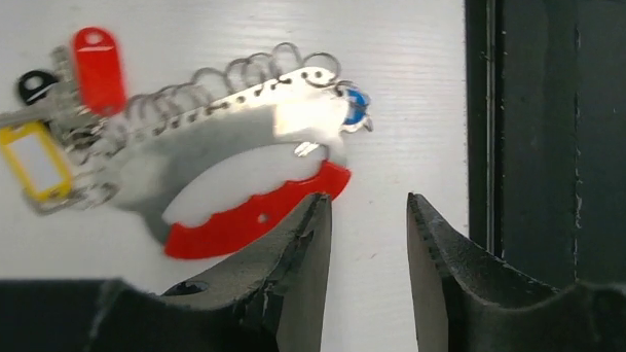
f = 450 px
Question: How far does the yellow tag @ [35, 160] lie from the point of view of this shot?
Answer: 0.239 m

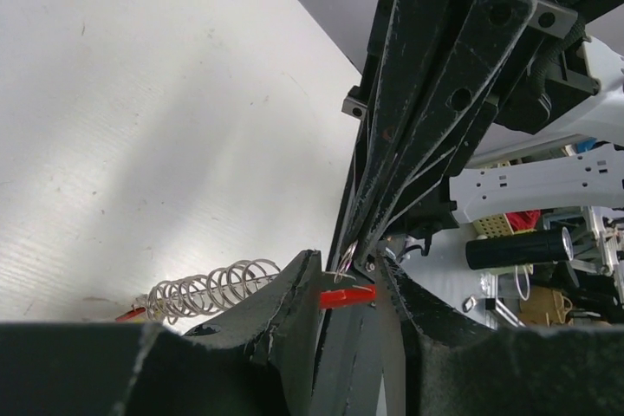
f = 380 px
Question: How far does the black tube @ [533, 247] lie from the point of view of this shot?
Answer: 0.768 m

